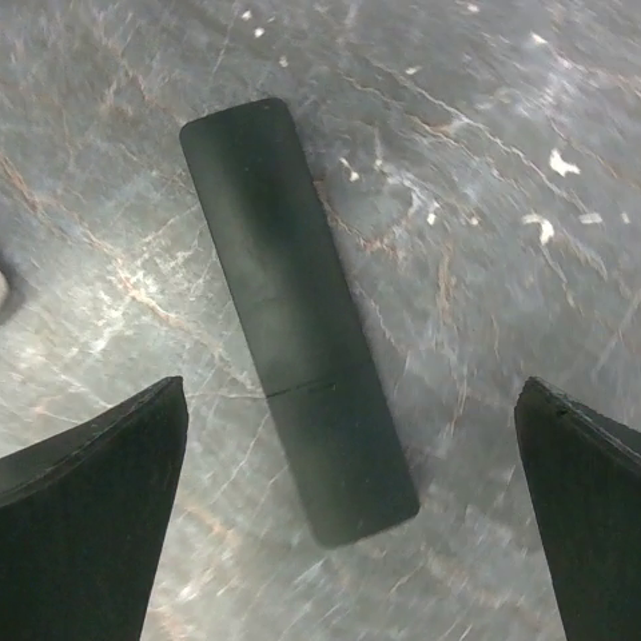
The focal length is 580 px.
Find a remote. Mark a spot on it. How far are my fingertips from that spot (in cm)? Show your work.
Where the fingertips would meet: at (351, 387), depth ≈ 15.0 cm
Remote: at (249, 167), depth ≈ 19.0 cm
Forward = object depth − fingertip depth = 19.0 − 15.0 = 4.0 cm
Right of the fingertips ≈ -3.4 cm
Down from the fingertips ≈ -6.8 cm
Distance = √(forward² + right² + down²) = √(4.0² + (-3.4)² + (-6.8)²) = 8.6 cm
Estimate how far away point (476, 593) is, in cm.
20.8
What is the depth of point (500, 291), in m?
0.208
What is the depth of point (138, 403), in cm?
12.1
